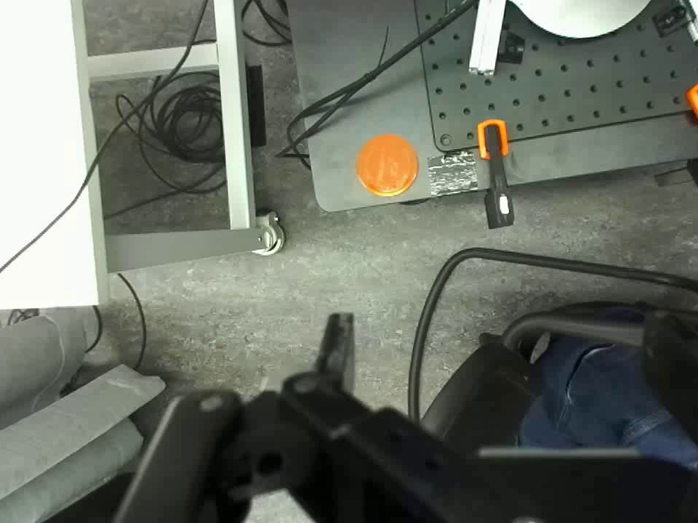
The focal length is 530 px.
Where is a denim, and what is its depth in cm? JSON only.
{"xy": [602, 393], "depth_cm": 70.9}
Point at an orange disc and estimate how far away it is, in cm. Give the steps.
Position in the image: (387, 166)
Opposite edges: (387, 134), (387, 197)
Size in pixels = 197 - 134 = 63 px
Physical size ≈ 7.2 cm
Depth = focal length · physical size / size in pixels = 530 · 7.2 / 63 = 60.6 cm
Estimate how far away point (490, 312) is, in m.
1.34
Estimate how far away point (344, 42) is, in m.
0.61
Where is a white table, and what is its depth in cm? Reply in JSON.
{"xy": [11, 160], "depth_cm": 63.8}
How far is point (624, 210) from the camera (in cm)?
126.9
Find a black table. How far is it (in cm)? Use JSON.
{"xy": [337, 161], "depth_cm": 62.8}
